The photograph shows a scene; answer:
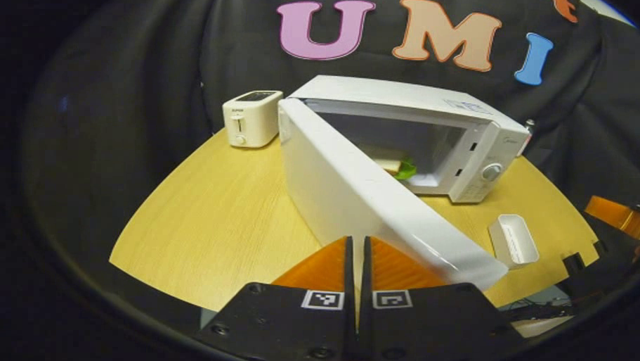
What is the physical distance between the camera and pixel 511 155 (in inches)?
11.38

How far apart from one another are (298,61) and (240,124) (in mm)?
311

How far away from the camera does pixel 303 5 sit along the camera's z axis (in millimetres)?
494

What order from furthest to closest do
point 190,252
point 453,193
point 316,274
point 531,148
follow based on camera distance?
point 531,148 > point 453,193 > point 190,252 > point 316,274

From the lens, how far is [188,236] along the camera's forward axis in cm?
34.6

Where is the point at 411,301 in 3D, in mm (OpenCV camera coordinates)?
(32, 55, 71)

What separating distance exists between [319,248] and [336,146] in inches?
8.64

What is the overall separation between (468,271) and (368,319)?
73 mm

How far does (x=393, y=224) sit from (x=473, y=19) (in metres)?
0.731

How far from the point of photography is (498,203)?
16.28 inches

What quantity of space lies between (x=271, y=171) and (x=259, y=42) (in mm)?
500

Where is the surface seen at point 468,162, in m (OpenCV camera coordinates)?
(0.271, -0.033, 0.344)

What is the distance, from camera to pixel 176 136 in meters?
0.664

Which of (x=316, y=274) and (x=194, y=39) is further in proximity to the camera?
(x=194, y=39)

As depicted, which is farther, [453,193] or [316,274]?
[453,193]

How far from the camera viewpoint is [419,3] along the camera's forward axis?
39.8 cm

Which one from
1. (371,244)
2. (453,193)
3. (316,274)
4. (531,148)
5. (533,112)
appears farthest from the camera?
(531,148)

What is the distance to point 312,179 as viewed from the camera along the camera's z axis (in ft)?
0.848

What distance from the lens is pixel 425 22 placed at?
0.437m

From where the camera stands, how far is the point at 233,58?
637 mm

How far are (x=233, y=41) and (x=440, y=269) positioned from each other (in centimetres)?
85.6

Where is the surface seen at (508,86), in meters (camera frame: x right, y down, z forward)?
(0.629, -0.355, 0.495)

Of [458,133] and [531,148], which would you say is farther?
[531,148]
